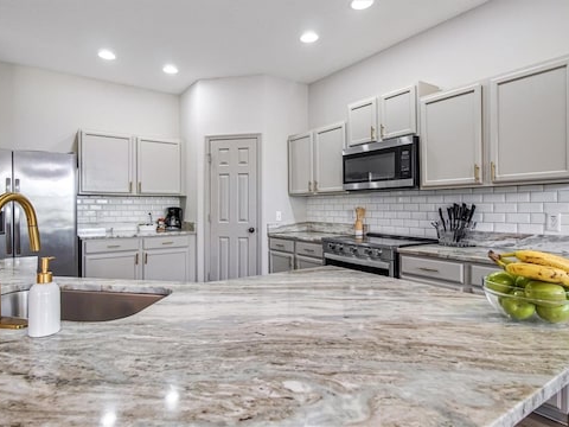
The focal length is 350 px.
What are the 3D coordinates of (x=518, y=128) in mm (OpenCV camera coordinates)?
(1514, -555, 2469)

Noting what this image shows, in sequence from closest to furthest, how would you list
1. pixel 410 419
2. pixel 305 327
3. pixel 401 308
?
pixel 410 419 < pixel 305 327 < pixel 401 308

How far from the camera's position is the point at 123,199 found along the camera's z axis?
439 centimetres

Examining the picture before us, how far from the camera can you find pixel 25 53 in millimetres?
3415

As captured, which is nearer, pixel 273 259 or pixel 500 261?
pixel 500 261

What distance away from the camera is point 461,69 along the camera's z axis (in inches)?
123

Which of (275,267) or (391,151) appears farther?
(275,267)

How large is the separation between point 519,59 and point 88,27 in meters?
3.54

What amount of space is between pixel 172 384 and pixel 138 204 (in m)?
4.31

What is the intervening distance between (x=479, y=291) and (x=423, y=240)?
0.97m

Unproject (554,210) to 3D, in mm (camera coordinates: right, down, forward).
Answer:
(1813, -20, 2590)

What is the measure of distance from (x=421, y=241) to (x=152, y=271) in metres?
2.89

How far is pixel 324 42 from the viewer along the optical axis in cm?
350

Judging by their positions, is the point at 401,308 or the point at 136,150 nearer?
the point at 401,308

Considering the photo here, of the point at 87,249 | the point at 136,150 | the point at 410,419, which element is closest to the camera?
the point at 410,419

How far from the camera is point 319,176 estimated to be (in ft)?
13.2

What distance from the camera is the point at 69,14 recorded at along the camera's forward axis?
9.12ft

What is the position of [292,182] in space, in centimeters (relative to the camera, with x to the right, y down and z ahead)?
(8, -39, 439)

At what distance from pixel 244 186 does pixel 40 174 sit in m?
2.17

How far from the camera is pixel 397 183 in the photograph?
10.3 ft

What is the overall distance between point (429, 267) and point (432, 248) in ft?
0.68

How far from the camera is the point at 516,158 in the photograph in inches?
98.1

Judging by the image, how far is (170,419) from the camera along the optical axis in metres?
0.51
